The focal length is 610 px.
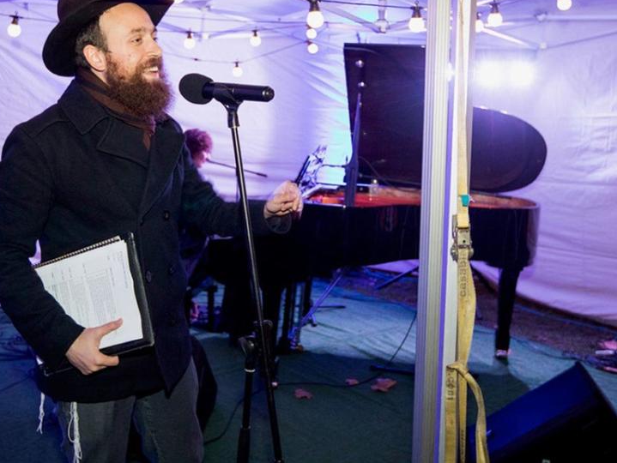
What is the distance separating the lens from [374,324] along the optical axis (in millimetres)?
6222

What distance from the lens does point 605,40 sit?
21.5ft

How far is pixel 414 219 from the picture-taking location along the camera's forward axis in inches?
178

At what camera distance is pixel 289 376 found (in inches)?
182

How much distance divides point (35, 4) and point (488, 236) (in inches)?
192

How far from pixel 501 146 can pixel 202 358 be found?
126 inches

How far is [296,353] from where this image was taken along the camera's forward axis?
17.0ft

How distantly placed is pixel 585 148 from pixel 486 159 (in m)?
1.97

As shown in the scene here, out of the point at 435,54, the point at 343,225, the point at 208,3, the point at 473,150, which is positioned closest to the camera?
the point at 435,54

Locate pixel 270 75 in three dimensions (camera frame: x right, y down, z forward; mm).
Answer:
(-503, -2070, 8074)

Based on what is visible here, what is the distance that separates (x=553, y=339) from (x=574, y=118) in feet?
7.95

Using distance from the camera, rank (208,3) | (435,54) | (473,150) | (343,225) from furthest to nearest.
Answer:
(208,3), (473,150), (343,225), (435,54)

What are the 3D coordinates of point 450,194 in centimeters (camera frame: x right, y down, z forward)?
(41, -11, 179)

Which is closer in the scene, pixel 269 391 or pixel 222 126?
pixel 269 391

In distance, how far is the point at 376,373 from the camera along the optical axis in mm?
4831

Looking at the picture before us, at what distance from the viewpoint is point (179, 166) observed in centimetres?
207

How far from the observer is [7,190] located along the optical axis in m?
1.59

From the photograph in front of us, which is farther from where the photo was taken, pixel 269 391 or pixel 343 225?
pixel 343 225

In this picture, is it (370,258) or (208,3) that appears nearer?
(370,258)

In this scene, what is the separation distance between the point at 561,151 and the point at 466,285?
5697 mm

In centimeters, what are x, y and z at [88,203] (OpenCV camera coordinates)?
(-63, -8, 172)

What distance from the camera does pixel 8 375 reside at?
4.42 metres

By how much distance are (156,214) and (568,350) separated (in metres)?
4.94
